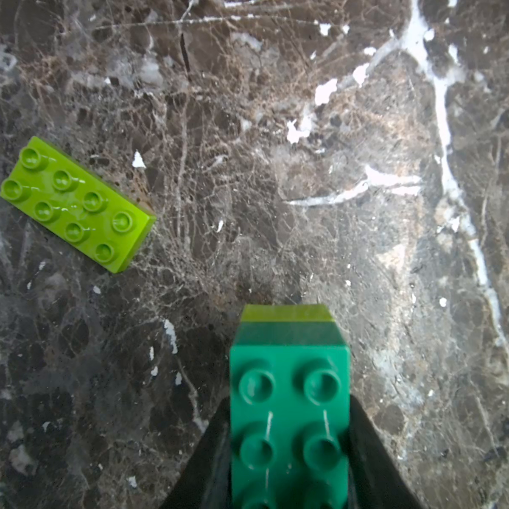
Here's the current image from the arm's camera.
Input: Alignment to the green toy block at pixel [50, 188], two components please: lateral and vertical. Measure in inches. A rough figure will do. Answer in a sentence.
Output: Depth aside, aligning with the green toy block at pixel [50, 188] needs a move of 4 inches left and 2 inches up.
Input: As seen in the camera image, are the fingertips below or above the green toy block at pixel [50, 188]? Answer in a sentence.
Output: In the camera image, the fingertips are below the green toy block at pixel [50, 188].
